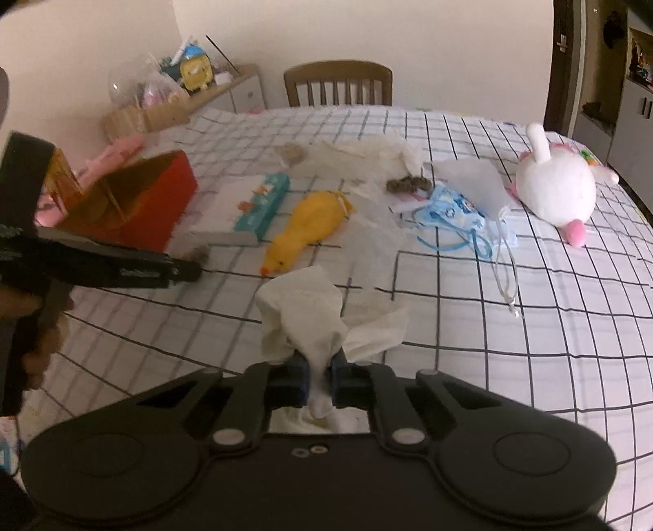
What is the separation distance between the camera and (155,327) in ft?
0.811

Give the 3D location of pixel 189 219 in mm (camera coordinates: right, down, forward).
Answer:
(-169, -75, 358)

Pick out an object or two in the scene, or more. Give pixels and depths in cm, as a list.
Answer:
- white plush toy [555,191]: 24.2 cm
- checked tablecloth [531,326]: 20.2 cm
- crumpled white tissue [301,318]: 14.1 cm

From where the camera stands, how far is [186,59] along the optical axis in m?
0.830

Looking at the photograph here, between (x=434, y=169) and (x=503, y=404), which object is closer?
(x=503, y=404)

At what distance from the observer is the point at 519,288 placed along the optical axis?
0.228 metres

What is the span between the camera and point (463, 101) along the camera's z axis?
1.028 metres

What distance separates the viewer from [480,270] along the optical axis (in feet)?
0.815

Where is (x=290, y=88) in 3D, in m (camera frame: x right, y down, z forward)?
(-0.129, -0.792, 1.081)

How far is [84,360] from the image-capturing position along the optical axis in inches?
8.95

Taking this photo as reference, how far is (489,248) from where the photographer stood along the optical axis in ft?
0.851

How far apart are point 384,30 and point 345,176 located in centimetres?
101.0

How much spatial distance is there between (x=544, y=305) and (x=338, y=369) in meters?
0.218

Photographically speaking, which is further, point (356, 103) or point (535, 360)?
point (356, 103)

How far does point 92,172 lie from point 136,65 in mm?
438

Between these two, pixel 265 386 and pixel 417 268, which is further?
pixel 417 268

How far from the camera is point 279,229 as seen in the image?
31.6 centimetres

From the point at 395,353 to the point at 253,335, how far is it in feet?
0.358
